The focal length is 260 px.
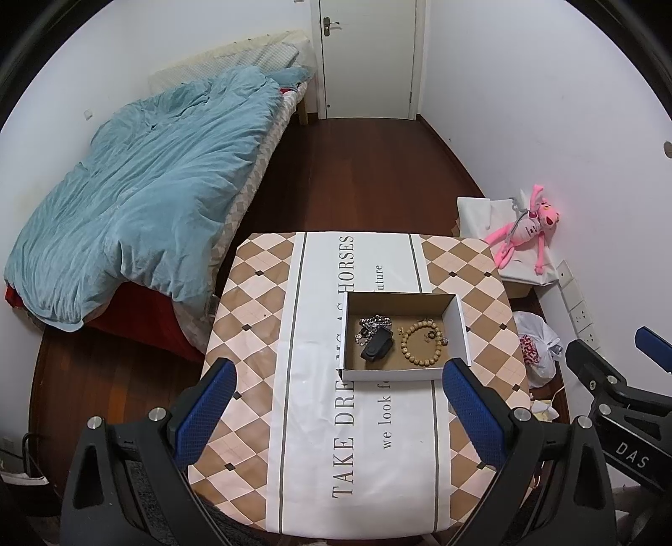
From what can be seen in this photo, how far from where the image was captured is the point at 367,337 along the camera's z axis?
0.414 m

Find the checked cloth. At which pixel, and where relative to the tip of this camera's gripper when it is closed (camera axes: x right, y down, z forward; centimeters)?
(261, 303), offset (-14.1, -0.3, 32.8)

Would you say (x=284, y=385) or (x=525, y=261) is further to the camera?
(x=525, y=261)

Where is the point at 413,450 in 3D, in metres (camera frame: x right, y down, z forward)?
(0.111, 0.240, 0.310)

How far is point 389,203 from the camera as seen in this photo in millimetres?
1308

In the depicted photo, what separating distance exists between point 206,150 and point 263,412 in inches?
27.14

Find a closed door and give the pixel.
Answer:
(366, 55)

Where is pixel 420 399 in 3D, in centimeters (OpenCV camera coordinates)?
(12.6, 17.5, 35.4)

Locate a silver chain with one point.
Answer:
(373,324)

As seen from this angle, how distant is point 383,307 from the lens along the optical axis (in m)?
0.413

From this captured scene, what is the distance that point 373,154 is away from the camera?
1.626 meters

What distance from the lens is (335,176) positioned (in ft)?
4.828

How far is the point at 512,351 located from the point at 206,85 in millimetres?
2152

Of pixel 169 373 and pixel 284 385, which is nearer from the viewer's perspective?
pixel 284 385

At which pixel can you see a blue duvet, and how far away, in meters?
(143, 189), 0.425 meters

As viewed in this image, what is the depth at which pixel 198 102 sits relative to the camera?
1.184m

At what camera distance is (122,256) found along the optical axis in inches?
14.20

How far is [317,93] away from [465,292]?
2272mm

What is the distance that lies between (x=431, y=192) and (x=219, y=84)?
1585 mm

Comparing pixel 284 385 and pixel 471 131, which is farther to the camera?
pixel 471 131

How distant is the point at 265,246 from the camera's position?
1.771 feet

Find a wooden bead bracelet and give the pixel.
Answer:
(421, 343)

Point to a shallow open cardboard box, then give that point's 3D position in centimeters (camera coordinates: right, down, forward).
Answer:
(460, 326), at (18.1, 6.0, 34.8)
